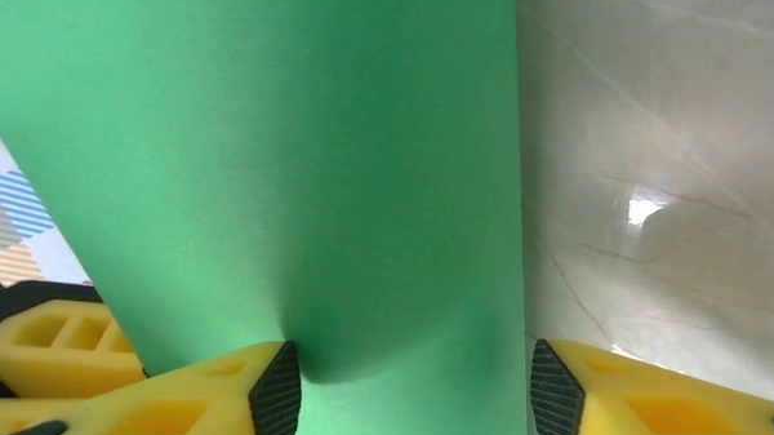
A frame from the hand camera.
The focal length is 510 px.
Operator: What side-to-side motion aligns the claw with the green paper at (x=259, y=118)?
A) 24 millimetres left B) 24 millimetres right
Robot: A
